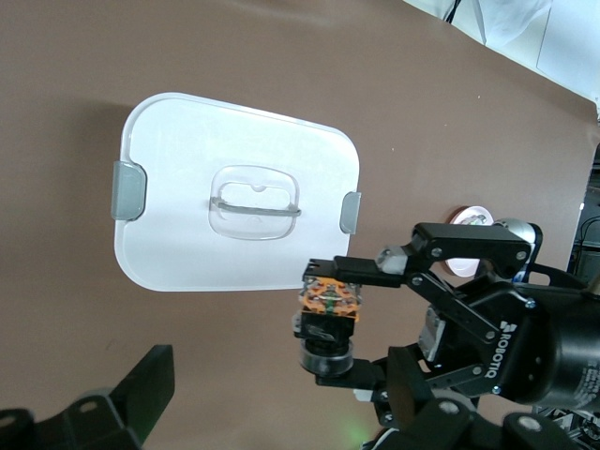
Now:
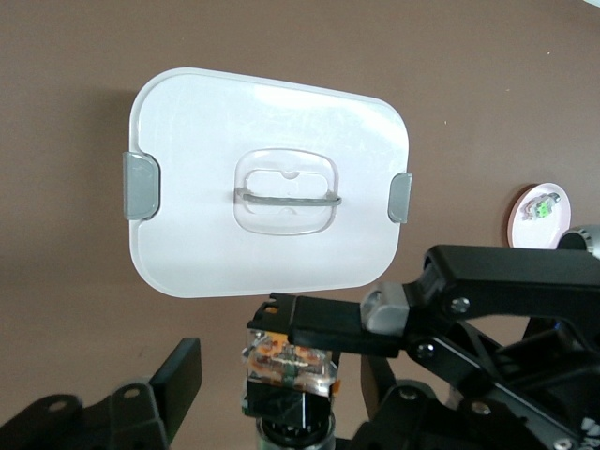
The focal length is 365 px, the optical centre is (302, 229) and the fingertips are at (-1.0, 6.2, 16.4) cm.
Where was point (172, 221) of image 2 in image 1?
[154, 223]
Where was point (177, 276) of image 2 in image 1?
[158, 271]
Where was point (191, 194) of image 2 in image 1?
[173, 200]
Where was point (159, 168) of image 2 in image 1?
[146, 176]
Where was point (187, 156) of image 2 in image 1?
[171, 167]
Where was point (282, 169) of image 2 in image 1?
[252, 183]
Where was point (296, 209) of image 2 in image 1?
[262, 218]
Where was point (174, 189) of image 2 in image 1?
[158, 196]
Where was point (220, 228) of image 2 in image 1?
[196, 231]
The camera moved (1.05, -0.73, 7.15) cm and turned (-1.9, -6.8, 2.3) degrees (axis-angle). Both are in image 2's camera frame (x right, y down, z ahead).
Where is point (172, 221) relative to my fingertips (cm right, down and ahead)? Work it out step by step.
Same point in image 1: (154, 223)
Lens distortion: small
Corrected for the turn = (154, 223) rotated by (1.9, 6.8, -2.3) degrees = (202, 216)
Disparity in x = 202 - 172 = 30 px
Pixels from centre = 202 - 302 = -100 px
Depth = (focal length * move right - pixels from centre * move ahead) / disparity = (365 * 1.05 - (-100) * 7.15) / 30 = (383.25 - (-715)) / 30 = 1098.25 / 30 = 36.6 cm
Right of the camera: about -13.2 cm
Down from the camera: about -0.7 cm
From the fingertips = (right, down, depth) - fingertips = (-13.2, -0.7, 36.6) - (-1.0, 6.2, 16.4) = (-12.2, -6.9, 20.2) cm
Between the fingers? no
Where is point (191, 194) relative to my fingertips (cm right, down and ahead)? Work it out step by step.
Same point in image 1: (173, 200)
Lens distortion: small
Corrected for the turn = (173, 200) rotated by (1.9, 6.8, -2.3) degrees = (218, 193)
Disparity in x = 218 - 191 = 27 px
Pixels from centre = 218 - 302 = -84 px
Depth = (focal length * move right - pixels from centre * move ahead) / disparity = (365 * 1.05 - (-84) * 7.15) / 27 = (383.25 - (-600.6)) / 27 = 983.85 / 27 = 36.4 cm
Right of the camera = (x - centre x) * depth / focal length = (191 - 302) * 36.4 / 365 = -11.1 cm
Down from the camera = (y - centre y) * depth / focal length = (194 - 229) * 36.4 / 365 = -3.5 cm
From the fingertips = (right, down, depth) - fingertips = (-11.1, -3.5, 36.4) - (-1.0, 6.2, 16.4) = (-10.1, -9.7, 20.0) cm
Between the fingers? no
